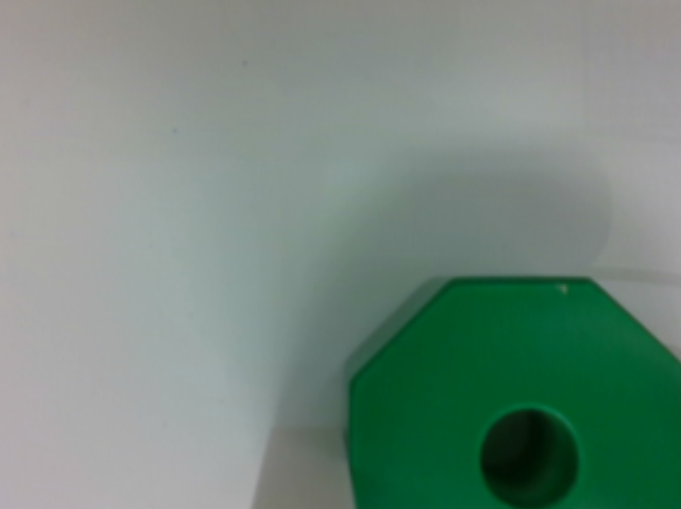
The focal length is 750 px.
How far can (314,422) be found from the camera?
0.492ft

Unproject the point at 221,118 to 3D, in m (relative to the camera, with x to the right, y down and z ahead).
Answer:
(-0.024, -0.027, 0.150)

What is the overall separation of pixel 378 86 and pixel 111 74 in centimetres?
5.3

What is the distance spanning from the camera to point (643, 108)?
0.152 metres

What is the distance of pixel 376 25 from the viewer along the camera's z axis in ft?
0.496

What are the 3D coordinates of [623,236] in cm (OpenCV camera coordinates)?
(5.6, -0.4, 15.2)

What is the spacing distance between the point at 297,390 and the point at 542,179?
0.212 feet

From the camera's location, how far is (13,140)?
0.491 feet

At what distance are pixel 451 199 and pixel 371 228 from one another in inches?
0.68

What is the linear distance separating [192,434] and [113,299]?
0.031 metres

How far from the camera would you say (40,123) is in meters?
0.150

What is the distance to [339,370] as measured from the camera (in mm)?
150

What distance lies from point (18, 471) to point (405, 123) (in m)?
0.103

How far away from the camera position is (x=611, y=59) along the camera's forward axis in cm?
15.2

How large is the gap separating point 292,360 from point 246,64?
6.0 cm

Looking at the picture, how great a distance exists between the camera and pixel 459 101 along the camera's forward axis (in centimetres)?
15.1

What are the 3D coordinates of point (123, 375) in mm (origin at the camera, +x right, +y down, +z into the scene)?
(-43, 24, 149)

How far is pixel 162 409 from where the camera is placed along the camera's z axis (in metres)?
0.149
